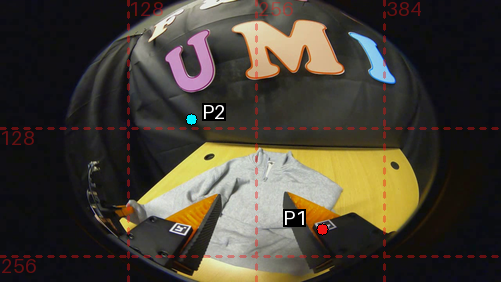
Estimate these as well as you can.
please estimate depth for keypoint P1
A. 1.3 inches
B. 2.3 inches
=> B. 2.3 inches
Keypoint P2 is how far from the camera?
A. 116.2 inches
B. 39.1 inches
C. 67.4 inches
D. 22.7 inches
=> D. 22.7 inches
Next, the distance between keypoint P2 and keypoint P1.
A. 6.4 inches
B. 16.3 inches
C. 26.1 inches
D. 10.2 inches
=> C. 26.1 inches
